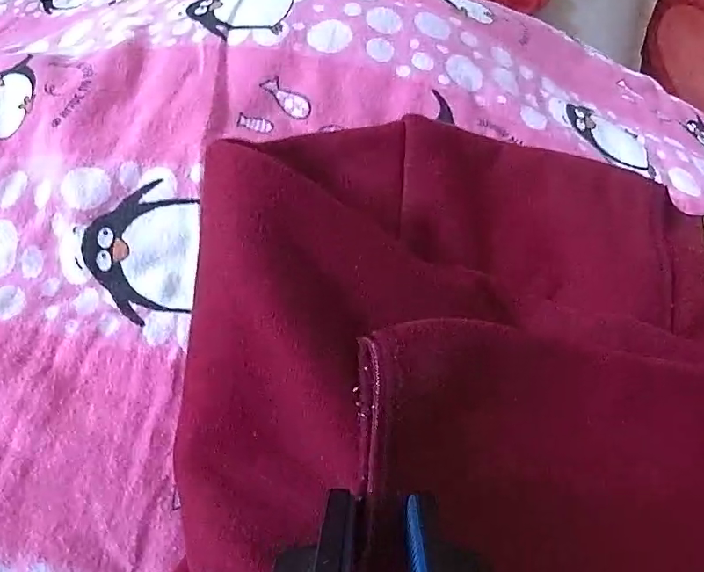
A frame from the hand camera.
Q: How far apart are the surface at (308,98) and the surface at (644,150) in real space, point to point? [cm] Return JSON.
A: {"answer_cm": 17.9}
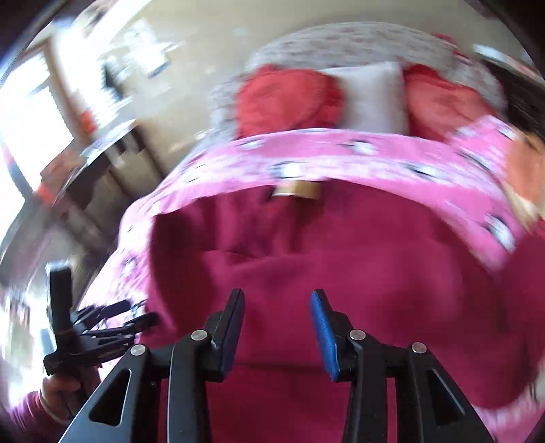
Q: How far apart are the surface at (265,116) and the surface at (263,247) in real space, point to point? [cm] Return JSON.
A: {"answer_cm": 53.6}
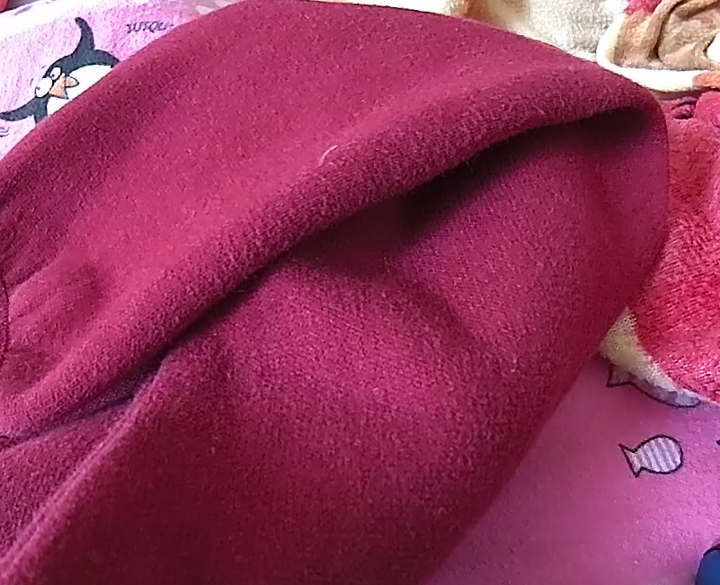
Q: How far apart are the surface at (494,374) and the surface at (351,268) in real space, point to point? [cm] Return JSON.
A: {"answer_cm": 2.7}
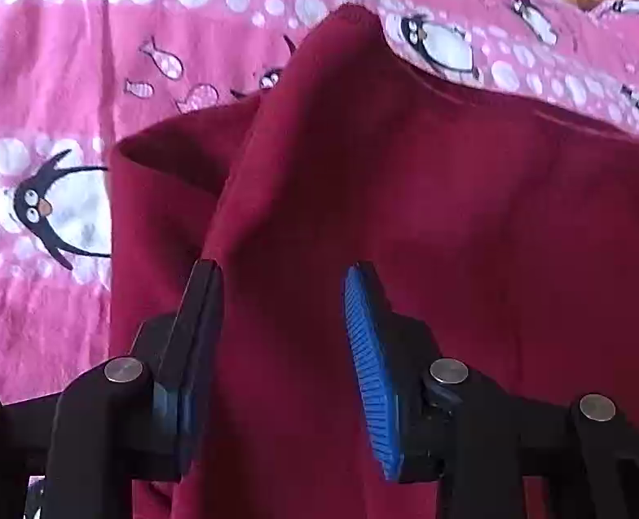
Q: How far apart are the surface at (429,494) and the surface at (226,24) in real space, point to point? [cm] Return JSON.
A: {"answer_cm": 23.1}
